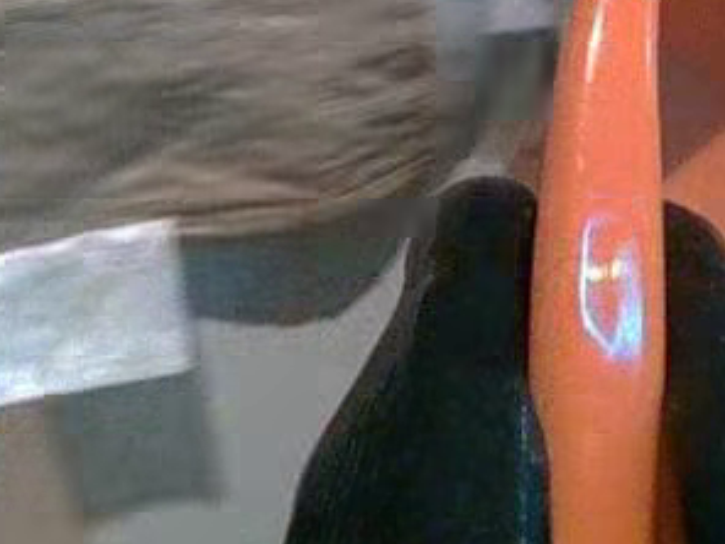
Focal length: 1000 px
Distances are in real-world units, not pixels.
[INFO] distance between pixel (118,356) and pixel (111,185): 5.9 cm
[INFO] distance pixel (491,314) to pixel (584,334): 0.7 cm
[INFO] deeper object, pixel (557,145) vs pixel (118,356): Pixel (118,356)
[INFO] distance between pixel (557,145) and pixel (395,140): 29.0 cm
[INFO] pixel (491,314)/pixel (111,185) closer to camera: Pixel (491,314)
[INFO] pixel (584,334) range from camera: 6.5 cm
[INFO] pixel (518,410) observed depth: 6.2 cm
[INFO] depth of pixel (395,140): 35.6 cm
